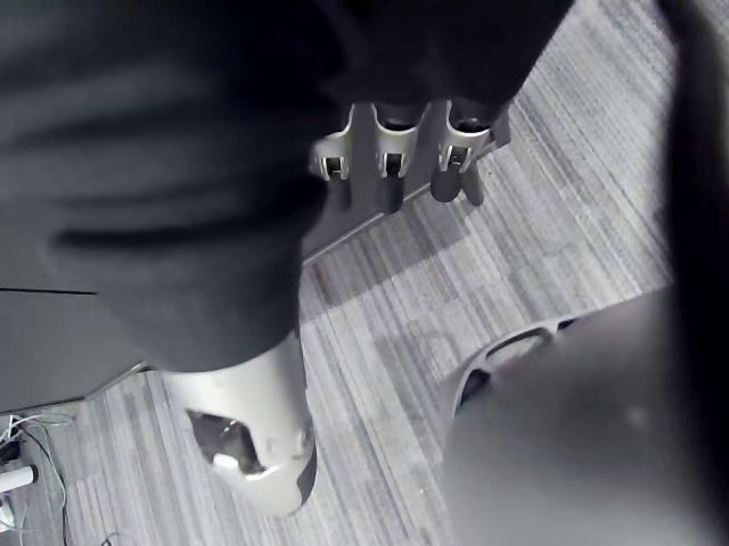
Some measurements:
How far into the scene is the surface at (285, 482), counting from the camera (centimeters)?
Approximately 8.2cm
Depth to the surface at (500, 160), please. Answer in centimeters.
Approximately 63.0cm
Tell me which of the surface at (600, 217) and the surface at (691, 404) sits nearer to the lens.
The surface at (691, 404)
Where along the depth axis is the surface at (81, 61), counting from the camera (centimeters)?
Approximately 3.5cm
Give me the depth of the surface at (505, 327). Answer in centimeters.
Approximately 58.6cm
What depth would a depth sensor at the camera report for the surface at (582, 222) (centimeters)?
Approximately 56.1cm
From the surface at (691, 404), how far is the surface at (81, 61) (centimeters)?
Approximately 27.0cm
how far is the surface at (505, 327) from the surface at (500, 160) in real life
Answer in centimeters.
Approximately 30.3cm
